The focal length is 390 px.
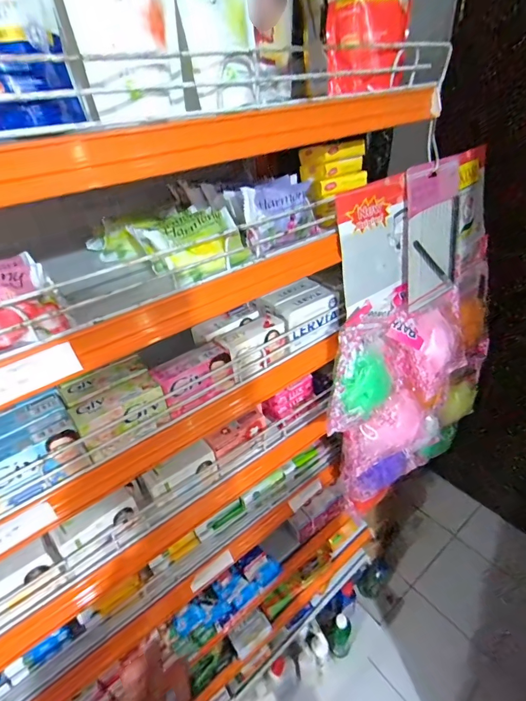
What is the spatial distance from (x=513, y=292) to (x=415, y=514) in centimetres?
109.0

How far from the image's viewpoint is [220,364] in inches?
18.22

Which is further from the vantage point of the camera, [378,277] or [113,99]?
[378,277]

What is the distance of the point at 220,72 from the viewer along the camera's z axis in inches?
12.73

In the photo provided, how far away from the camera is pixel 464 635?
128.7cm

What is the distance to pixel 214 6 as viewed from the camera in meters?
0.317

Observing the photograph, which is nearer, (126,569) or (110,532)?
(110,532)

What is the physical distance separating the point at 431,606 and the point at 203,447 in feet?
4.256

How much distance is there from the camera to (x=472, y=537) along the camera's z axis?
4.621ft

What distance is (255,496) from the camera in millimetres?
652

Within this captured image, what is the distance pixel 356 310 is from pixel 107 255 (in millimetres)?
330

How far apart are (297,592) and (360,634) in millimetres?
555

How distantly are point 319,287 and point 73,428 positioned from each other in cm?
36.3

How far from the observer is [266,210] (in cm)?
43.7

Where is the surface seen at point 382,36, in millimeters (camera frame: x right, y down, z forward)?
(131, -347, 425)

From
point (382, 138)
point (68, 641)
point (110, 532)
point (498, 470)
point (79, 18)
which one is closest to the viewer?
point (79, 18)

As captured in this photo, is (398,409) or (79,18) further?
(398,409)

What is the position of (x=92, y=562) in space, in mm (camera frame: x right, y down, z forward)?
(-208, 258, 469)

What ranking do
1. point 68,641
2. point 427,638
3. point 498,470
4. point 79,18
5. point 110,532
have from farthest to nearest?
point 427,638, point 498,470, point 68,641, point 110,532, point 79,18

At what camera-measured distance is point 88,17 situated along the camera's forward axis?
27.1 cm

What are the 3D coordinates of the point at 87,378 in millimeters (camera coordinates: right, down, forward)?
(-199, 32, 438)

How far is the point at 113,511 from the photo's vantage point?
1.524 ft

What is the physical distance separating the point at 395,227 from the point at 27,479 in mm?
528
